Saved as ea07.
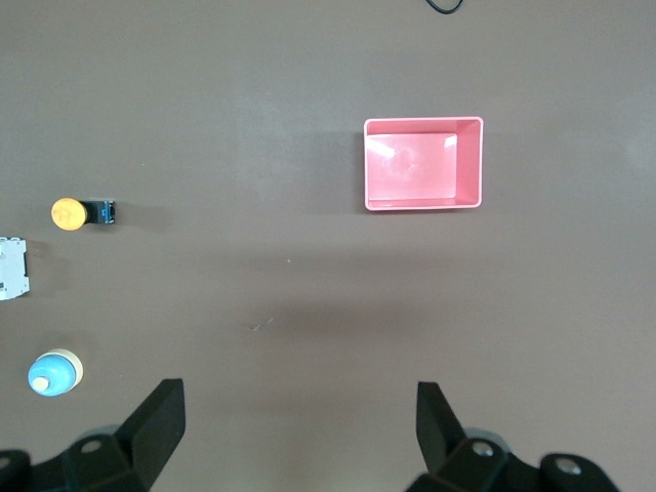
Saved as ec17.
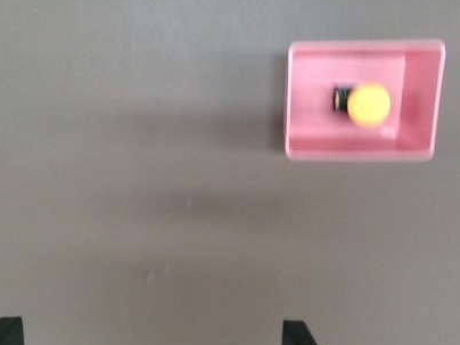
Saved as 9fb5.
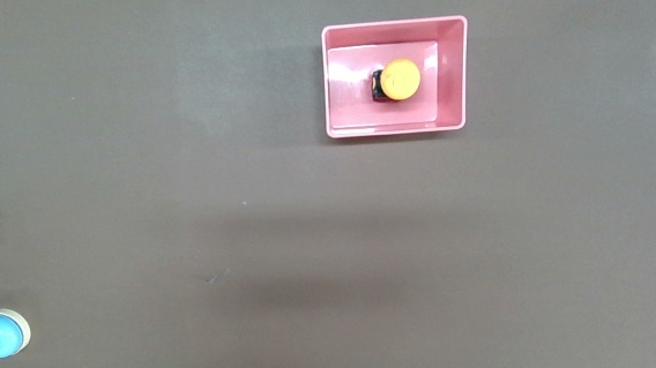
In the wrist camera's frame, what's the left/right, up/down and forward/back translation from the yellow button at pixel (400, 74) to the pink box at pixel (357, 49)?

Left 1.2 inches, then up 2.2 inches, then forward 2.7 inches

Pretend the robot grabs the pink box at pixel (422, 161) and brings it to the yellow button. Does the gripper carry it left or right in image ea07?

Left

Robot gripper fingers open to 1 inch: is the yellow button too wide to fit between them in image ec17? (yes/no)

Yes

